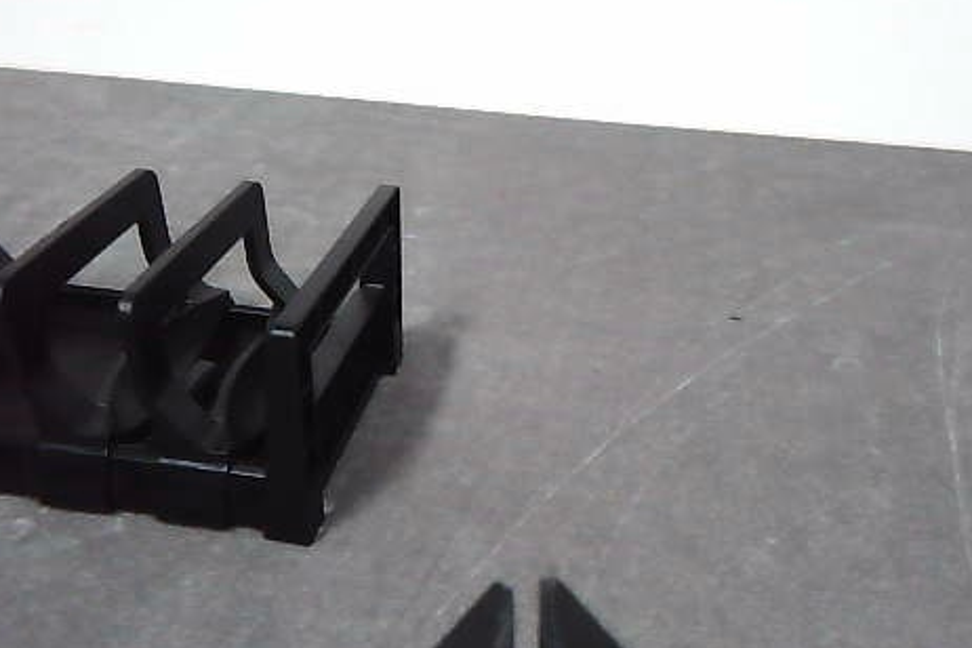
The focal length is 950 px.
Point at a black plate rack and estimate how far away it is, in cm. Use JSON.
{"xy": [175, 400], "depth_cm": 29.9}
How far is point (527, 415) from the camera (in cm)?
37.4
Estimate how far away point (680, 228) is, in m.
0.54
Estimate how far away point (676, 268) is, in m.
0.50
